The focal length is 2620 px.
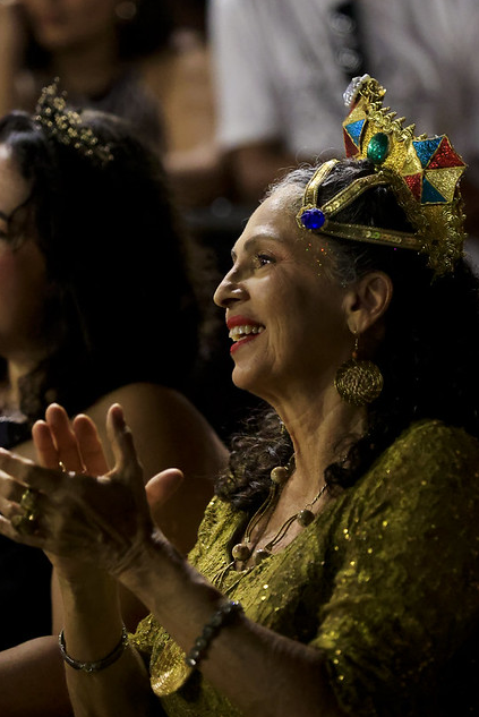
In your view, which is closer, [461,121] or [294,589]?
[294,589]

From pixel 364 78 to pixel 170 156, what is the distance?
4682mm

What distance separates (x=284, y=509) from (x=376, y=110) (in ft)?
1.98

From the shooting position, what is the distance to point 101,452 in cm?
366

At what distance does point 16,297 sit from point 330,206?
1380mm

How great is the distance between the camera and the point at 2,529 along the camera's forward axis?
3.23 m

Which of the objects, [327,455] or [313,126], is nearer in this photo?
[327,455]

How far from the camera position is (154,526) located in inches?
128

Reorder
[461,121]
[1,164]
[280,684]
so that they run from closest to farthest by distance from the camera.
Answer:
[280,684]
[1,164]
[461,121]

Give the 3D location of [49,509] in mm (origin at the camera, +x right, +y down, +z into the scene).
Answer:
(-230, 182, 3166)

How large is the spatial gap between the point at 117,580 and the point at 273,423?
0.68 meters

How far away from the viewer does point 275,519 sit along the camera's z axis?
12.6 ft

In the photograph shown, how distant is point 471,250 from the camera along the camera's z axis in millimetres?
7582

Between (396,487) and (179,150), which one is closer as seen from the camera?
(396,487)

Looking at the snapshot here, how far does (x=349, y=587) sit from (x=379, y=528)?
89mm

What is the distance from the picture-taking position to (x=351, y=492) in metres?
3.46

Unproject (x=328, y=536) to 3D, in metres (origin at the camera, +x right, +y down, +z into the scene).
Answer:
(0.12, 0.23, 3.43)

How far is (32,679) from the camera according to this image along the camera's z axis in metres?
4.18

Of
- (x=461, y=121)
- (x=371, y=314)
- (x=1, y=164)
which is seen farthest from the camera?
(x=461, y=121)

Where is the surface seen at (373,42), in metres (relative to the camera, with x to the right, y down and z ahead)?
(0.41, -0.97, 8.07)

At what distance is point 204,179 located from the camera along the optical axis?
848 centimetres

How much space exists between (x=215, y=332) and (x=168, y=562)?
114 inches

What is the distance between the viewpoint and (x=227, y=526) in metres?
4.02
